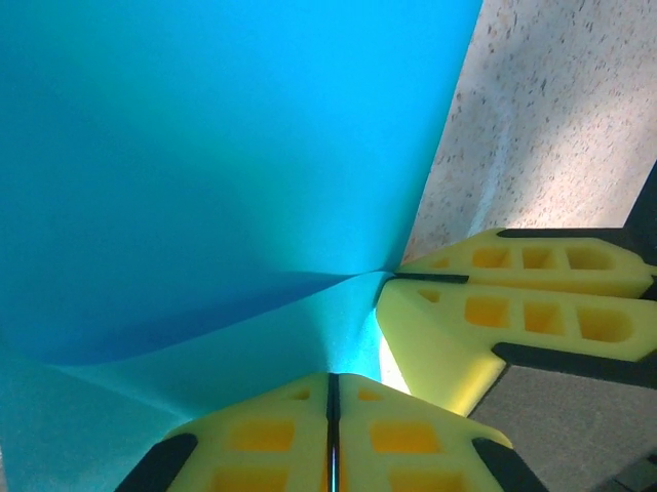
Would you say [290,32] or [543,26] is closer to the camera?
[290,32]

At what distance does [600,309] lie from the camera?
0.290 ft

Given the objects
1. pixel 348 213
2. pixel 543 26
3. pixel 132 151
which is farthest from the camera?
pixel 543 26

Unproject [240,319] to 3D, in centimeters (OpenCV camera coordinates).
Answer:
(-1.8, 1.5, 8.0)

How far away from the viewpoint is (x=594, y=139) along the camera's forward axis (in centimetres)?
21.9

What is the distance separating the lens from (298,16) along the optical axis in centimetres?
6.2

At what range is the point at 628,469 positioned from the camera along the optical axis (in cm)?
8.4

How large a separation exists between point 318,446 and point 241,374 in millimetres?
29

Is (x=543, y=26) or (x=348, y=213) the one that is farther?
(x=543, y=26)

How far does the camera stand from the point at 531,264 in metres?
0.114

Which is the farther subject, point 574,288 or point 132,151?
point 574,288

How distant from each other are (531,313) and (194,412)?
0.257 ft

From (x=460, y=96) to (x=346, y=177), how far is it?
0.044m

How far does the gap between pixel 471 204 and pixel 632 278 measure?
2.19 inches

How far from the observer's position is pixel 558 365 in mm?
77

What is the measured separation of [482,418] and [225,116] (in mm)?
83

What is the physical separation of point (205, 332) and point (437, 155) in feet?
0.249

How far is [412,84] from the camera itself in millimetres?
88

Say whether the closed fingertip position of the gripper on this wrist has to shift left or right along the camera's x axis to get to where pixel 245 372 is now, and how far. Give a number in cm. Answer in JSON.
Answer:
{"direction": "left", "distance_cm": 1.9}

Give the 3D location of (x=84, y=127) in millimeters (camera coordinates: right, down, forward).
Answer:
(-30, -14, 49)

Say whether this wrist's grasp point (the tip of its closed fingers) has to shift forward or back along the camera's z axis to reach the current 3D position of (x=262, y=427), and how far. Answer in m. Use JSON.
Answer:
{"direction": "back", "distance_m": 0.024}

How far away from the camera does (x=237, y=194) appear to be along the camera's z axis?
6.8 cm

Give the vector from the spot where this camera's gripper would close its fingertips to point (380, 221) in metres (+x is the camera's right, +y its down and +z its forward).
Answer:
(0.012, -0.040, 0.008)

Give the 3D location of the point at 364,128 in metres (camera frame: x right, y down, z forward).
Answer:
(0.008, -0.024, 0.083)

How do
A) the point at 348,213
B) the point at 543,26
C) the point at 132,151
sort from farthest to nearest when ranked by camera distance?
the point at 543,26
the point at 348,213
the point at 132,151

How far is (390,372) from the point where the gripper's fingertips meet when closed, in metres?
0.054

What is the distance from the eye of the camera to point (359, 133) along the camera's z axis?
0.083 metres
